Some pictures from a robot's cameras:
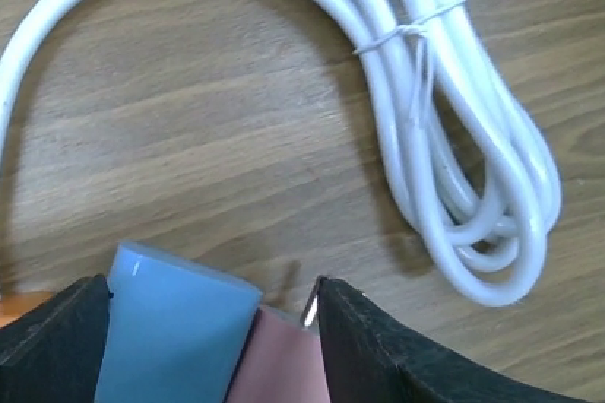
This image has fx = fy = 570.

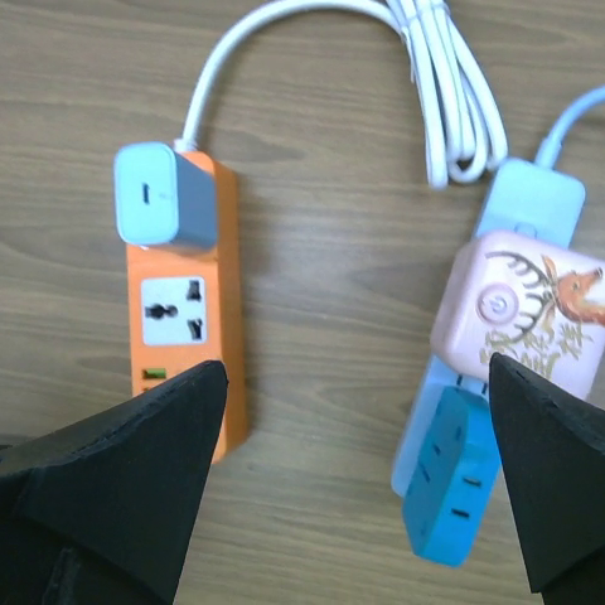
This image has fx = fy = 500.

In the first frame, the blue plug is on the left.
